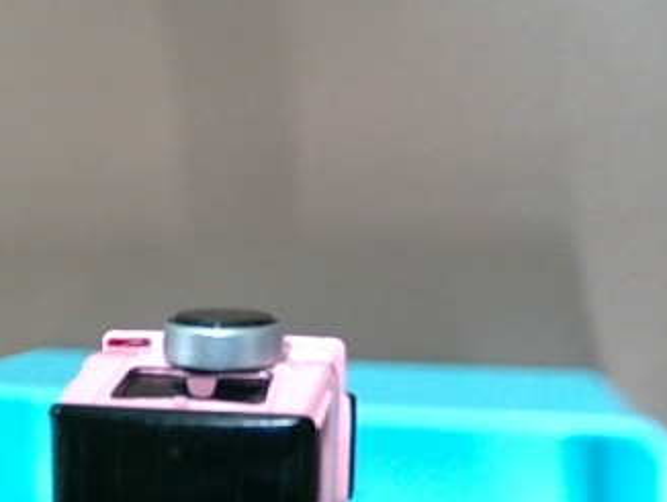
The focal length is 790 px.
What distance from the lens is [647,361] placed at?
32.1 cm

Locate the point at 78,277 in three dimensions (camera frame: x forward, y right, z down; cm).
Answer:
(37.2, -12.3, 1.3)

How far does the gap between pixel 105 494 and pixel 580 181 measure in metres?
0.250

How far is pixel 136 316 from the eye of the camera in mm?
366

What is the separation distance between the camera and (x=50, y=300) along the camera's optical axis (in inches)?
14.80

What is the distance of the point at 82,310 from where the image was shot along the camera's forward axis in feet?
1.221

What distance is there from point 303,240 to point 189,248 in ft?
0.178

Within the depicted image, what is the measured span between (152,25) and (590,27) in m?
0.185

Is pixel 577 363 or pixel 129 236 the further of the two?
pixel 129 236

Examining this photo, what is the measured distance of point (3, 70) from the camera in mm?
372

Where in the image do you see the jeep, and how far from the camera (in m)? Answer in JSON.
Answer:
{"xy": [197, 486], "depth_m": 0.117}

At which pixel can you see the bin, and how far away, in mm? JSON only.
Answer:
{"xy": [528, 500], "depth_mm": 329}

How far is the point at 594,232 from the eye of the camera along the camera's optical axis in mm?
321

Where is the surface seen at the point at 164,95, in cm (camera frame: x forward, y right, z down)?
(35.6, -7.7, -7.0)

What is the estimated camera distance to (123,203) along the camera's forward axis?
0.364m

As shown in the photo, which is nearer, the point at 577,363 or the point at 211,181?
the point at 577,363

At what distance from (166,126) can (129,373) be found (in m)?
0.242

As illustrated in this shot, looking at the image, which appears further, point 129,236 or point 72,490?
point 129,236

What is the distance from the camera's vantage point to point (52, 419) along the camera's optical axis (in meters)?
0.120
